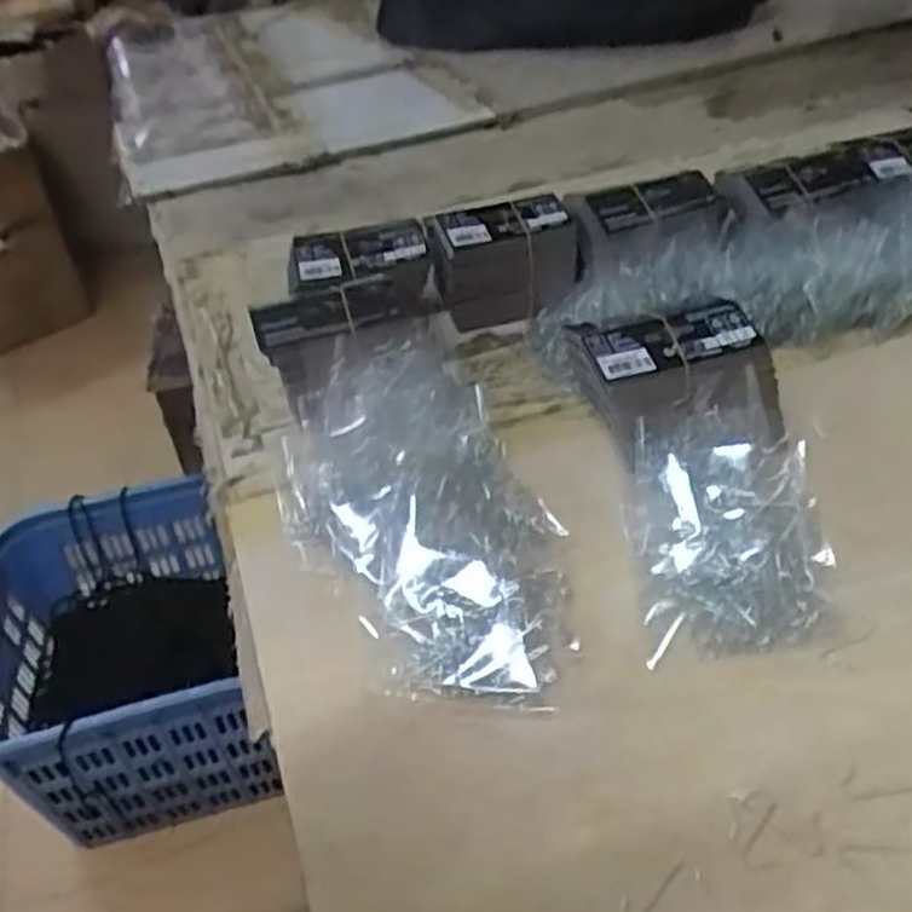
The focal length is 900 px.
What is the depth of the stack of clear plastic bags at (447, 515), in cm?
50.0
